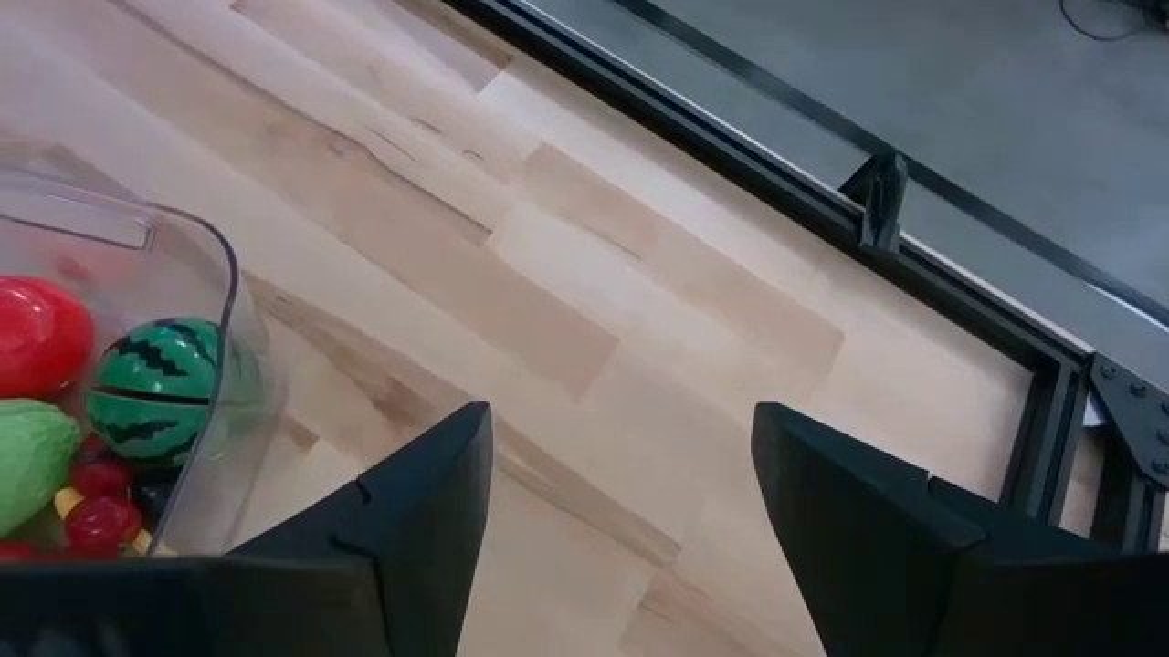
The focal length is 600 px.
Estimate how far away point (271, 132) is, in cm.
34.8
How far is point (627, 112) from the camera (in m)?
0.392
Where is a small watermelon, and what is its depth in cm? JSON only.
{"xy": [148, 404], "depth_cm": 22.6}
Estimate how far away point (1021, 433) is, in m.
0.351
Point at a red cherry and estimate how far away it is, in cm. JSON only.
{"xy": [103, 521], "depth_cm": 22.7}
